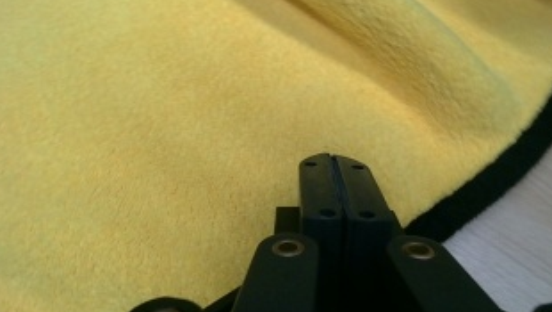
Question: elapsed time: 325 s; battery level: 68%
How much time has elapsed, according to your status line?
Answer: The elapsed time is 325 seconds.

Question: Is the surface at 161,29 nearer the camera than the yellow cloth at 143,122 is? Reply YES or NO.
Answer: NO

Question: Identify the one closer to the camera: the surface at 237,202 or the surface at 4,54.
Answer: The surface at 237,202

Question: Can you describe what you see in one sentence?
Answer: A closed black gripper is over a soft yellow cloth with a black border, lying on a pale surface.

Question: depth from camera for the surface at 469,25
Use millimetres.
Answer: 146 mm

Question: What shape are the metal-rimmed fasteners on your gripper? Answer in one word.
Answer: Round

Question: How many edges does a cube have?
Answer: Twelve edges

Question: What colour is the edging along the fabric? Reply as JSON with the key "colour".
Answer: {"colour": "black"}

